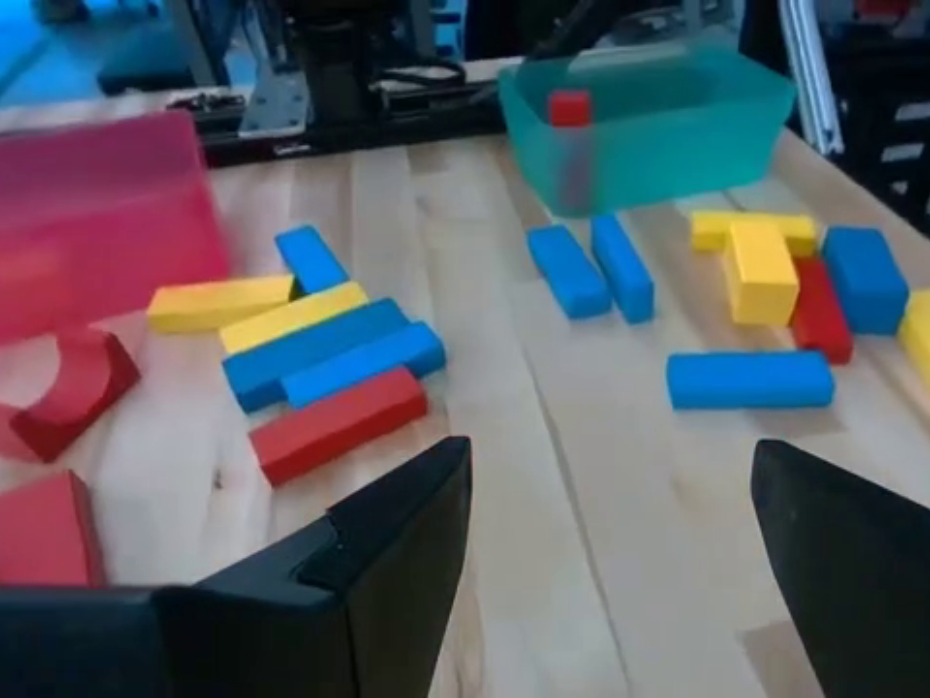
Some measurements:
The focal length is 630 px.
Seen from the wrist camera, if a straight sideways move brings the gripper against the red oblong block at (x=820, y=330), which side of the red oblong block at (x=820, y=330), left or right, gets touched?
left

If this photo were cropped to just its right half, would most of the red oblong block at (x=820, y=330) survive the crop?
yes

